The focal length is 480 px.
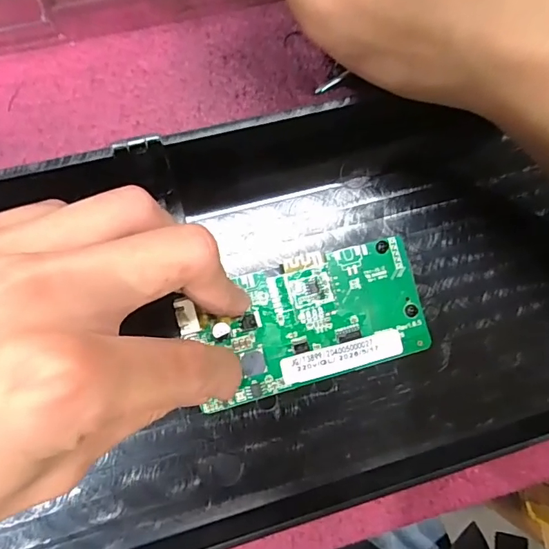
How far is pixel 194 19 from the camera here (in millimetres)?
204

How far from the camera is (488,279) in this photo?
0.204m

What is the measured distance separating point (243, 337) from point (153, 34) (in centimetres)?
13.3

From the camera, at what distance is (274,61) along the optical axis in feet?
0.681

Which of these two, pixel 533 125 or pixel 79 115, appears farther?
pixel 79 115

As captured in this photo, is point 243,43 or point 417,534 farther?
point 417,534

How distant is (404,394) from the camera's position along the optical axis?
195mm

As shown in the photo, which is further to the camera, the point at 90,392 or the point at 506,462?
the point at 506,462

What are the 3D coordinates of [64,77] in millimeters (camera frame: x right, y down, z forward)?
(-86, -81, 195)

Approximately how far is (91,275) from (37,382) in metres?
0.029

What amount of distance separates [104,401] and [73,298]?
0.98 inches

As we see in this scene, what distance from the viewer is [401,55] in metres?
0.138

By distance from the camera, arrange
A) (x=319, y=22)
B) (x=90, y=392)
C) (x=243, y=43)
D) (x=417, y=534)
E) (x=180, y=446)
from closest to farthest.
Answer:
(x=90, y=392)
(x=319, y=22)
(x=180, y=446)
(x=243, y=43)
(x=417, y=534)

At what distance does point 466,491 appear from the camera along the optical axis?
0.648ft

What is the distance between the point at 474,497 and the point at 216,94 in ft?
0.655

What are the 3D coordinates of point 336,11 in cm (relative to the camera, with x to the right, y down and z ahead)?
(1.7, -7.4, 13.3)

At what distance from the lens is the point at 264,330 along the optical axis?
186 mm

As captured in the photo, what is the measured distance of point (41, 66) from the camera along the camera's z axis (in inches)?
7.65

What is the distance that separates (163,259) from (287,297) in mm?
71

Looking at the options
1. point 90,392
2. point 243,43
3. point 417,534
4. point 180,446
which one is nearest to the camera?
point 90,392

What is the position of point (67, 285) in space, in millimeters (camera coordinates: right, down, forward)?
(-48, 3, 111)

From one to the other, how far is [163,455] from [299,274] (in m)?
0.088

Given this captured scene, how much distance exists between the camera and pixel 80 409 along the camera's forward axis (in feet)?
0.336
